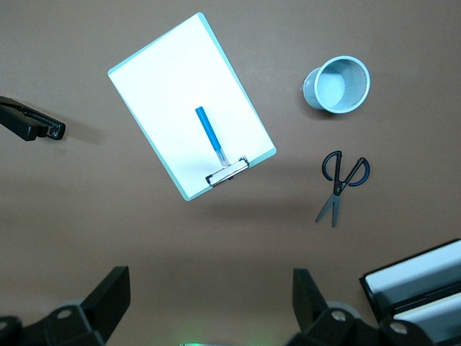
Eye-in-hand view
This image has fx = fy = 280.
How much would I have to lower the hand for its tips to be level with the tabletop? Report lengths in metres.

0.428 m.

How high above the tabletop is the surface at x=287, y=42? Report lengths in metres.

0.000 m.

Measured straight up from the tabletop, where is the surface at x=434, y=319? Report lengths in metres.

0.119 m.

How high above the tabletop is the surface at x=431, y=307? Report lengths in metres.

0.117 m.

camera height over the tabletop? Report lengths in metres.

0.575 m.

